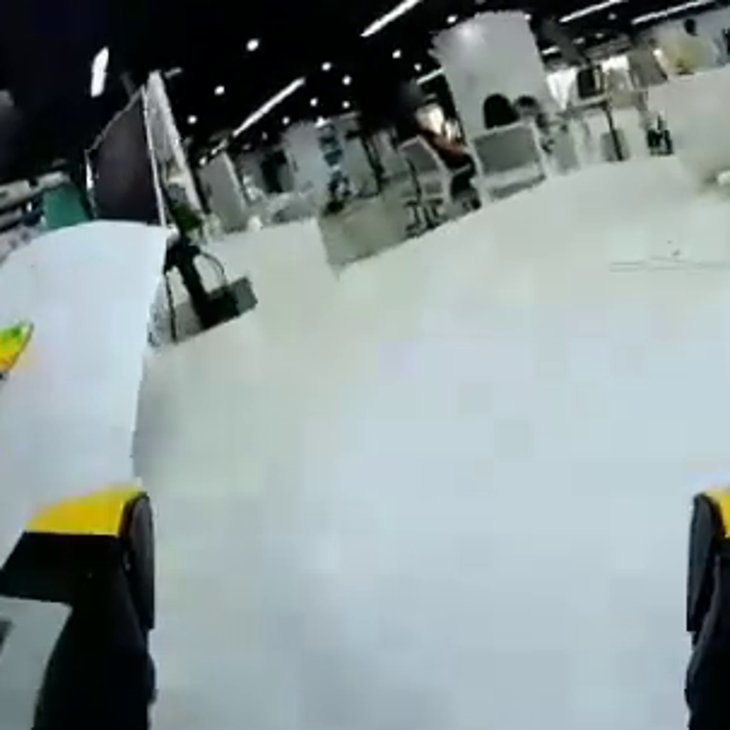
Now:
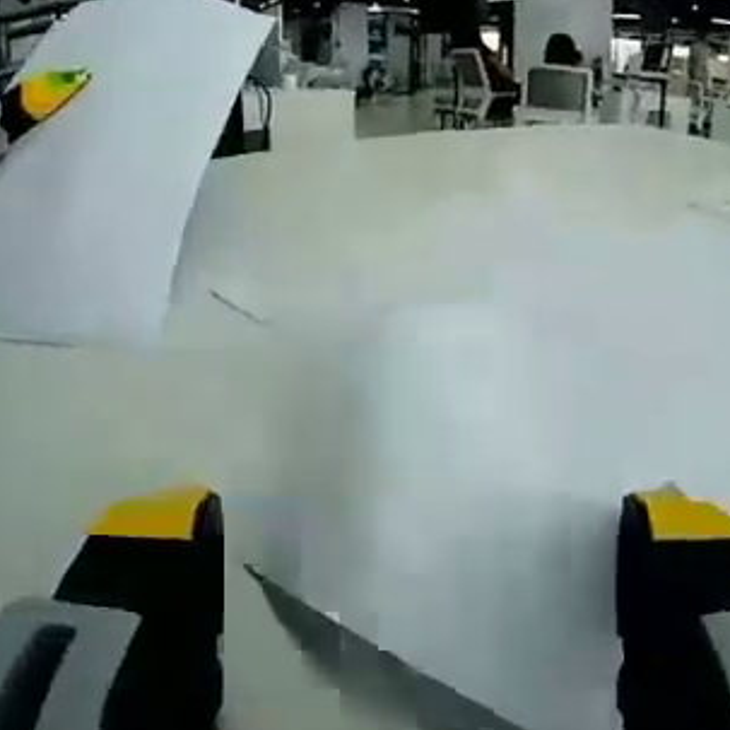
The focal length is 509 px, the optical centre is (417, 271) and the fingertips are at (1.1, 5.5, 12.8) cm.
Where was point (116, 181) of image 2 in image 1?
[73, 420]
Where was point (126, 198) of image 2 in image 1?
[84, 434]
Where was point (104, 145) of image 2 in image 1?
[56, 384]
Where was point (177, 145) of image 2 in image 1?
[112, 379]
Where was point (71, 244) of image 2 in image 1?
[50, 470]
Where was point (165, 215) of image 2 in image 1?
[116, 434]
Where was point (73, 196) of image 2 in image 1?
[44, 438]
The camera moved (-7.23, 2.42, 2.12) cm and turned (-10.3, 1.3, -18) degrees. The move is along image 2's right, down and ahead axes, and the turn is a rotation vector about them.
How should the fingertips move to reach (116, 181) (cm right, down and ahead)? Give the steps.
Same point in image 1: (73, 420)
Lens distortion: too large to triangulate
Depth ≈ 24.1 cm
Right of the camera ≈ -16.5 cm
Down from the camera ≈ -4.9 cm
Offset = (right, down, depth) - fingertips = (-16.5, -4.9, 24.1) - (1.1, 5.5, 12.8) = (-17.6, -10.4, 11.3) cm
If I closed now, would that point be between the fingertips? no
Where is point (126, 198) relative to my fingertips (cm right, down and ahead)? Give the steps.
Same point in image 1: (84, 434)
Lens distortion: too large to triangulate
Depth ≈ 23.7 cm
Right of the camera ≈ -15.5 cm
Down from the camera ≈ -3.9 cm
Offset = (right, down, depth) - fingertips = (-15.5, -3.9, 23.7) - (1.1, 5.5, 12.8) = (-16.6, -9.4, 10.9) cm
If I closed now, would that point be between the fingertips? no
